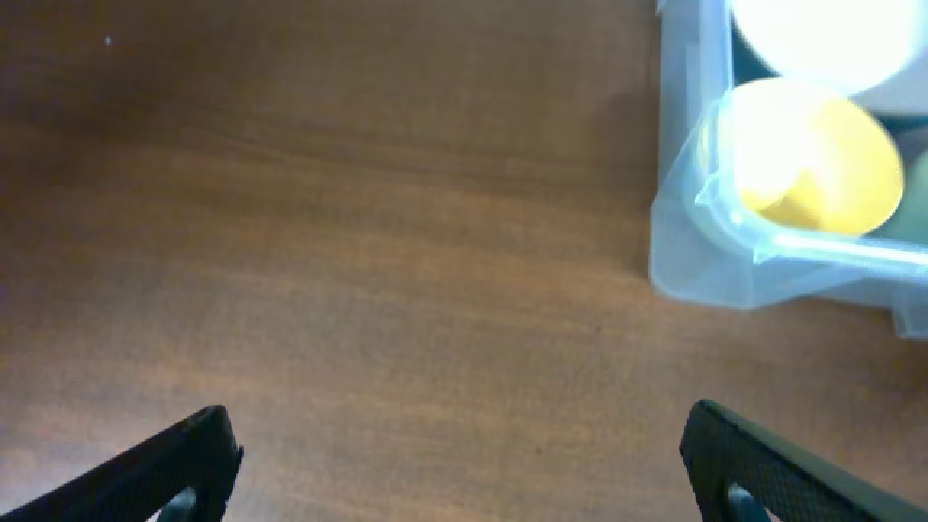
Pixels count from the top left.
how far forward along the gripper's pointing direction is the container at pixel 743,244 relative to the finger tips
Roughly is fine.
Estimated 14cm.

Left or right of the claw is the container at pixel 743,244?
Should be right.

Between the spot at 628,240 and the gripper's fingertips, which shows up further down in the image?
The gripper's fingertips are further down in the image.

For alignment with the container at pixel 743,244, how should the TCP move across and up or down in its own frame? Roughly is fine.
Move 14cm to the right and 2cm down.

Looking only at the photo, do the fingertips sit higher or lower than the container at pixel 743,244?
The fingertips are lower in the photo.

